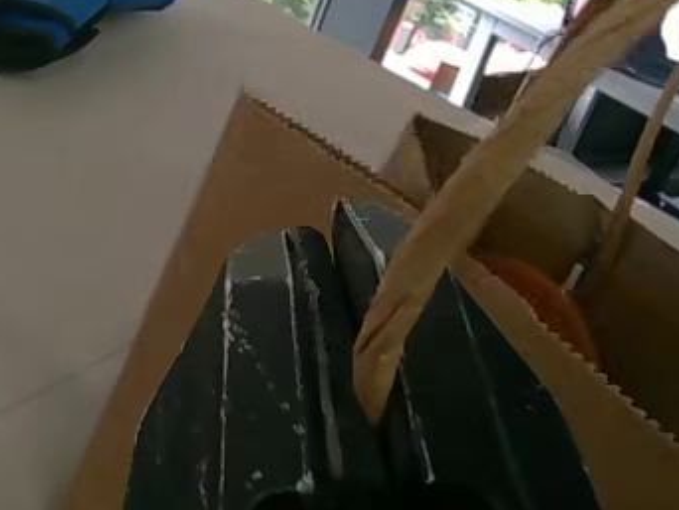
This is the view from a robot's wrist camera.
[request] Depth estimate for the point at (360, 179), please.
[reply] I'd say 14.6 cm.
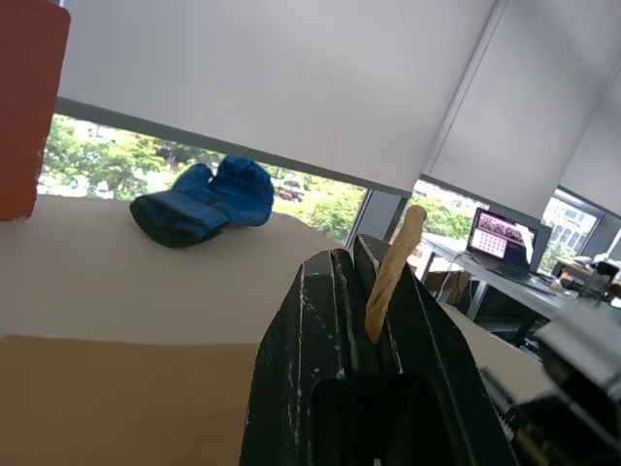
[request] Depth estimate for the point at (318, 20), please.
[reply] I'd say 85.3 cm.
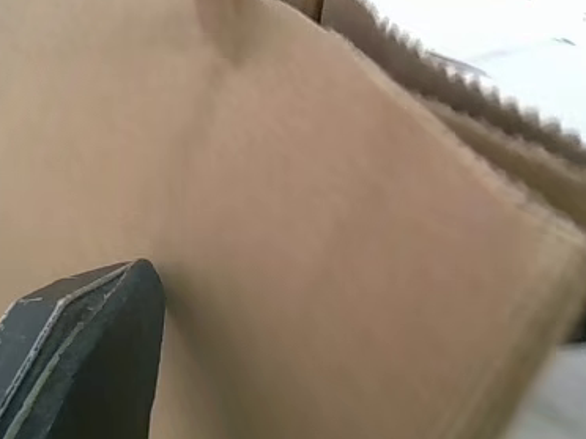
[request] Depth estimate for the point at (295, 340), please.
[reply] I'd say 8.1 cm.
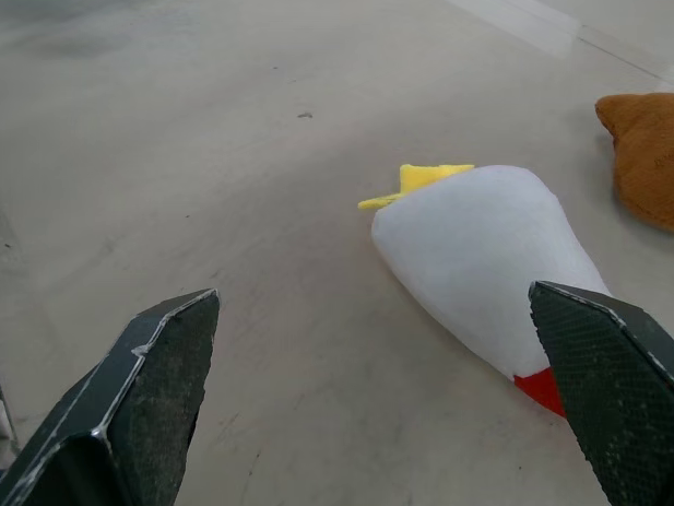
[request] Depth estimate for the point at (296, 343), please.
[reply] I'd say 16.2 cm.
